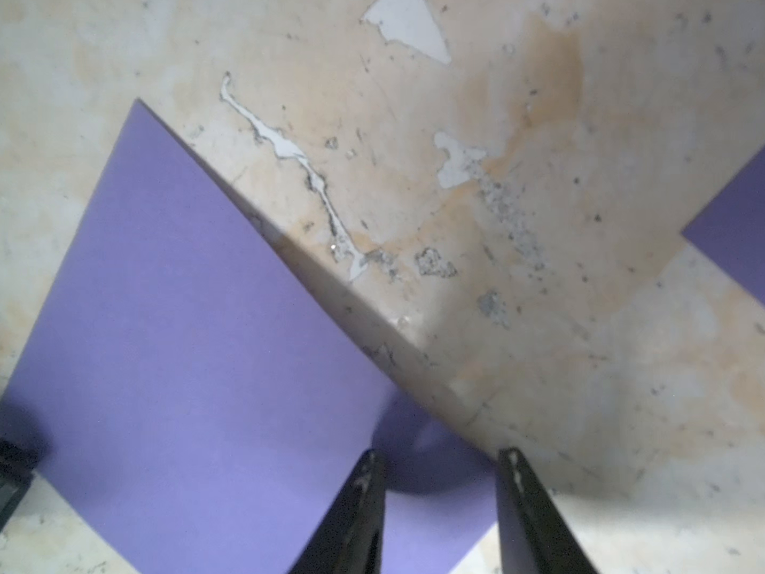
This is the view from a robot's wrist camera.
sideways move to the purple paper near (202, 407) ... left: 0.07 meters
depth of the purple paper near (202, 407) ... 0.11 meters
